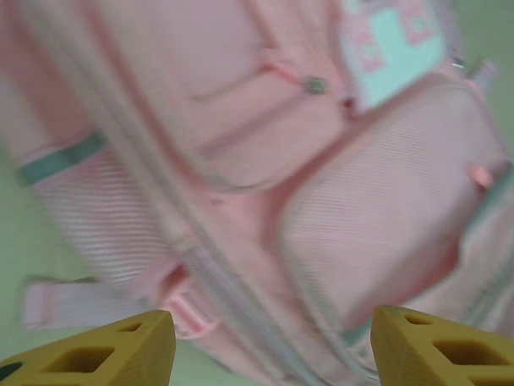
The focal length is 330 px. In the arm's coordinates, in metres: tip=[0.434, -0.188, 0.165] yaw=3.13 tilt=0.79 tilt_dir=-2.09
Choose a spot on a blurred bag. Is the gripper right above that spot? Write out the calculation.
Blurred bag: at (254, 152)
Spot straight below the gripper: (187, 296)
Offset right in the picture: about 0.027 m
Offset up in the picture: about 0.079 m
Picture right, in the arm's axes = (cos(yaw), sin(yaw)) = (cos(3.13), sin(3.13)) = (-1.000, 0.012)
Picture up, in the arm's axes = (-sin(yaw), cos(yaw)) = (-0.012, -1.000)
Move = offset right * picture right + offset up * picture up = 0.027 * (-1.000, 0.012) + 0.079 * (-0.012, -1.000) = (-0.028, -0.079) m
Goal = tip + move = (0.434, -0.188) + (-0.028, -0.079) = (0.406, -0.267) m
Distance to move = sqrt((-0.028)^2 + (-0.079)^2) = 0.084 m
Lined up (within 0.02 m)? 0.084 >= 0.02, so no
